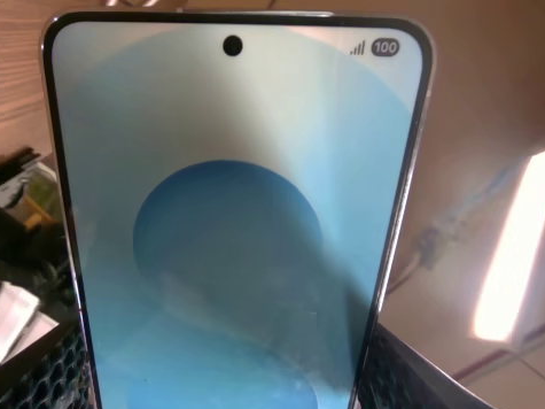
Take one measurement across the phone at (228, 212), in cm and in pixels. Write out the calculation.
True span ≈ 7.0 cm
Edge pixels: (64, 212), (401, 212)
Apparent span = 401 - 64 = 337 px
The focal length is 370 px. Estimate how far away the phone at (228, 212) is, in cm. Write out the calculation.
Depth = focal length · true span / apparent span = 370 · 7.0 / 337 = 7.7 cm
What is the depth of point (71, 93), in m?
0.069
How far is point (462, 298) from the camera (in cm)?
207.4
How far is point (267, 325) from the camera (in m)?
0.087
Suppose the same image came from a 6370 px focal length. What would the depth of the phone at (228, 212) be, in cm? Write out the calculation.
Depth = focal length · true span / apparent span = 6370 · 7.0 / 337 = 132.3 cm
